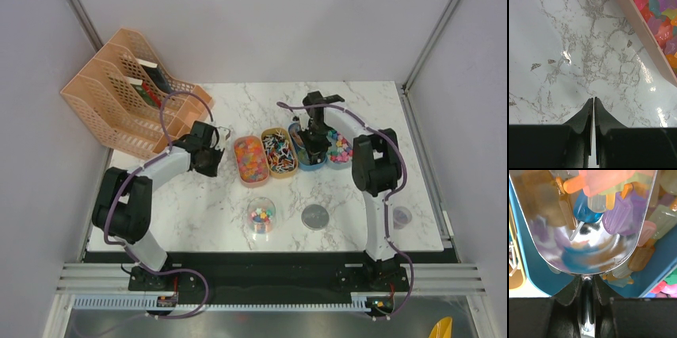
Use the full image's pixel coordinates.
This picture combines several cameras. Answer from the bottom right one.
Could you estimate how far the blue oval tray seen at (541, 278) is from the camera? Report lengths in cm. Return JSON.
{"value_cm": 13.4}
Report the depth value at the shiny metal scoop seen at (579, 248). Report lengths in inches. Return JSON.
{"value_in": 4.3}
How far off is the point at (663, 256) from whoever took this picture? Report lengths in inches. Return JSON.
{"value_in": 3.8}
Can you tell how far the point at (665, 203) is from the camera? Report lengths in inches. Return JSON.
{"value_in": 3.2}
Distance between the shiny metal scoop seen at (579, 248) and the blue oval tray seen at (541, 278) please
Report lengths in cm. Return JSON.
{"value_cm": 5.6}
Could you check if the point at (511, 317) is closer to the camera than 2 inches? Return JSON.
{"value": true}
